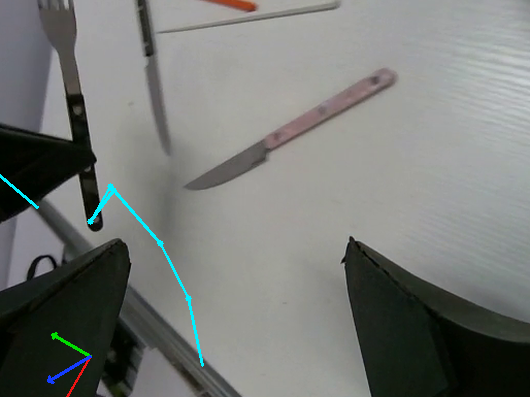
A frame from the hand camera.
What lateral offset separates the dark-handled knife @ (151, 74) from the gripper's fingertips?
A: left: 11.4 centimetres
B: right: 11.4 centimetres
A
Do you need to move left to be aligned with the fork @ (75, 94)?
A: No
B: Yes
B
